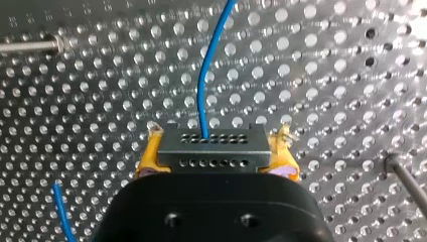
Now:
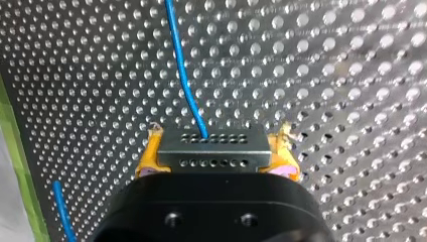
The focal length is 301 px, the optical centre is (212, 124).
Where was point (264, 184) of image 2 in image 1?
on the gripper
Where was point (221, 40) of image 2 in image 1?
[53, 140]
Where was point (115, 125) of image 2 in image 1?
out of view
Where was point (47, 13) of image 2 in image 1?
out of view
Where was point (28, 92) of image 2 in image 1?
out of view
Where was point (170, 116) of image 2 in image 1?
[22, 203]
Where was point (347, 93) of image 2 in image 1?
hidden
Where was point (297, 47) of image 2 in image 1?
[113, 148]
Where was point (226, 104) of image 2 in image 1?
[67, 192]
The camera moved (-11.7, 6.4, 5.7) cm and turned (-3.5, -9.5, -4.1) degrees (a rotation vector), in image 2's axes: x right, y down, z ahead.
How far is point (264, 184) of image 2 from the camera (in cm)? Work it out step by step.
Match in image 1: it moves with the camera, so can't triangulate
Depth by eye: about 8.4 cm
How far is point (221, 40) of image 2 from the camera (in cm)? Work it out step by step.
Match in image 1: (53, 140)
Lens distortion: small
Without the rotation = (53, 140) rotated by (3.5, 9.5, 4.1) degrees = (112, 112)
Shift in x = 112 - 221 = -109 px
Pixels from centre = 112 - 212 = -100 px
Depth = (focal length * move right - pixels from centre * move ahead) / shift = (301 * (-11.7) - (-100) * 5.7) / (-109) = (-3521.7 - (-570)) / (-109) = -2951.7 / (-109) = 27.1 cm
